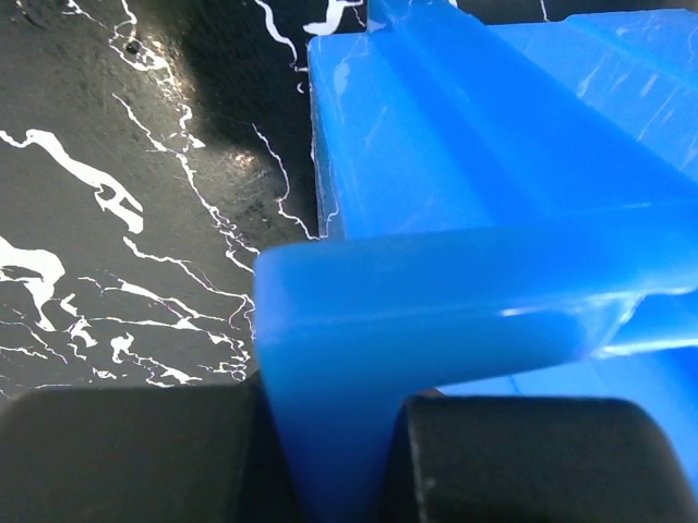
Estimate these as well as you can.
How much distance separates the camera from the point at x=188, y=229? about 18.8 centimeters
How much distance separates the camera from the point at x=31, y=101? about 14.3 centimeters
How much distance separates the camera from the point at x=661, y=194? about 6.5 centimeters
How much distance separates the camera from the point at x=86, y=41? about 13.6 centimeters
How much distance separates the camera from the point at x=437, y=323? about 4.8 centimeters
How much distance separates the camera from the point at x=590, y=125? about 8.0 centimeters
